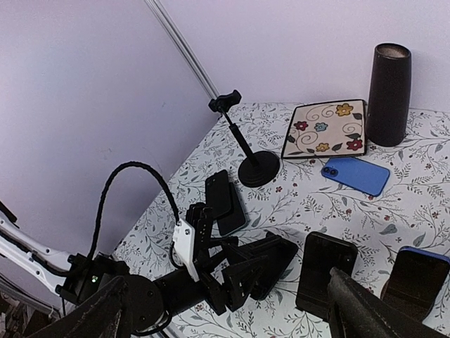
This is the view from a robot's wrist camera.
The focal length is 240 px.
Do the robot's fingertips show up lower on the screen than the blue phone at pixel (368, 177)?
Yes.
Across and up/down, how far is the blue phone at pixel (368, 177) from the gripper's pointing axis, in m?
To line the gripper up with the blue phone at pixel (368, 177) in its own frame, it should move 0.290 metres to the right and 0.114 metres down.
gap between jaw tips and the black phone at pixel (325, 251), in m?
The gap is 0.220 metres.
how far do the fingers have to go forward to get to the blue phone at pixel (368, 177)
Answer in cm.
Something like 31.6 centimetres.
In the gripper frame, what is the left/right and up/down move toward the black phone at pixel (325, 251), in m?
The alignment correction needed for the black phone at pixel (325, 251) in gripper coordinates is 0.124 metres to the right and 0.121 metres down.
